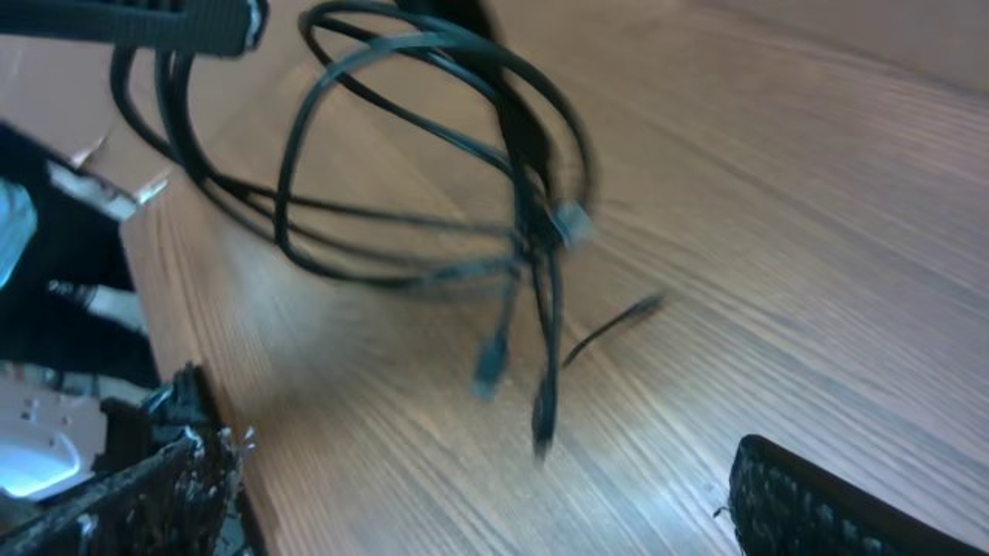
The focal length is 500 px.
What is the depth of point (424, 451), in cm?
46.6
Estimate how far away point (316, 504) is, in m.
0.48
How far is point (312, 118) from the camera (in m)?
0.78
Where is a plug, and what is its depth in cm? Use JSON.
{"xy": [492, 357], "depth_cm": 48.2}
